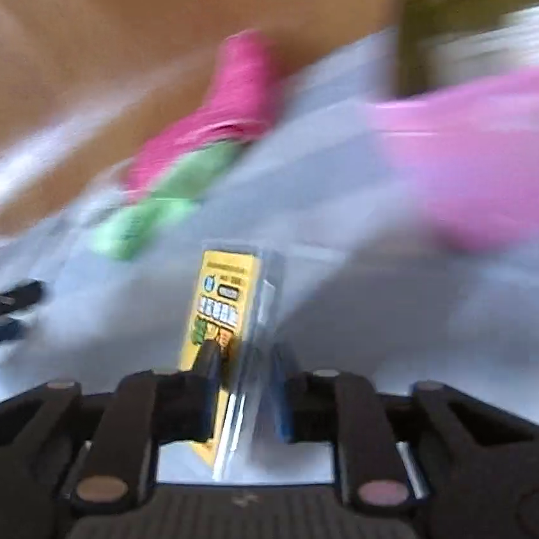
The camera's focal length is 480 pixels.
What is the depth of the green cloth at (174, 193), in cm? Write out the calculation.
Physical span ~ 14.2 cm
Edges: (103, 253), (237, 142)
Span in pixels = sqrt((237 - 103)**2 + (253 - 142)**2) = 174 px
Distance = focal length * physical span / span in pixels = 480 * 14.2 / 174 = 39.2 cm
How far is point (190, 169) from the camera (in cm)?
35.5
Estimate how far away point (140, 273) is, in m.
0.322
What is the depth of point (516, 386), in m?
0.128
